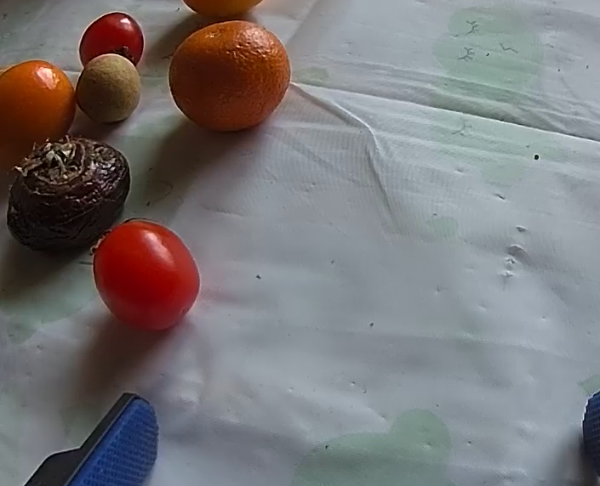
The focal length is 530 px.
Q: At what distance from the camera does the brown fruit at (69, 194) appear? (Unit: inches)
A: 5.6 inches
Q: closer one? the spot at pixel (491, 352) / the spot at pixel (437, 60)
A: The spot at pixel (491, 352)
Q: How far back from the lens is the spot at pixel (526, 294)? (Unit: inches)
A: 4.9 inches
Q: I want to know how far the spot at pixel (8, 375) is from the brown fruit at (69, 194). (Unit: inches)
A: 2.2 inches
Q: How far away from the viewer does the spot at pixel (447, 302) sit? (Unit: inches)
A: 5.0 inches
